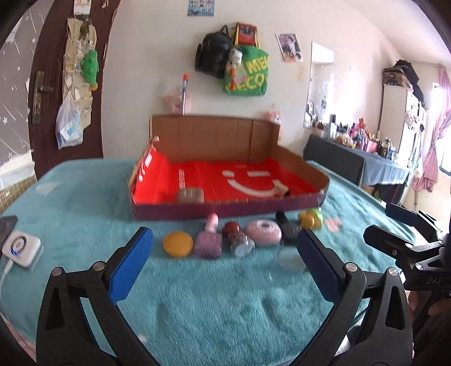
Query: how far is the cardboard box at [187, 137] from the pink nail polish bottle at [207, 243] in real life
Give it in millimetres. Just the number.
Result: 328
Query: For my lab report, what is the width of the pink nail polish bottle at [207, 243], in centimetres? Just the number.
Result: 3.1
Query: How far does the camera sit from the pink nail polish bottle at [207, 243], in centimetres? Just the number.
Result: 20.2
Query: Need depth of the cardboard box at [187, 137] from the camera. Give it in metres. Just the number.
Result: 0.455
